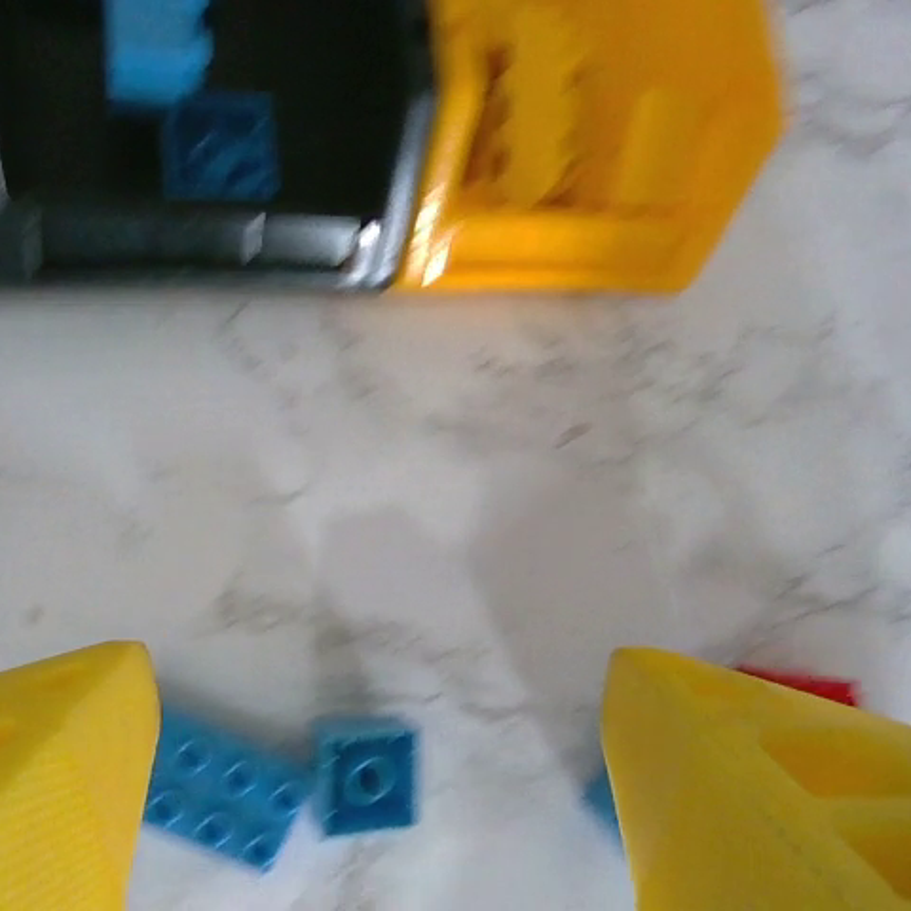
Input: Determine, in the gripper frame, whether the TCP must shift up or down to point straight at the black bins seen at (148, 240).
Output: up
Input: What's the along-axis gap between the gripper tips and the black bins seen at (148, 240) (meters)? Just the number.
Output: 0.136
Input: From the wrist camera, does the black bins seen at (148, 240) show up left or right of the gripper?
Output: left
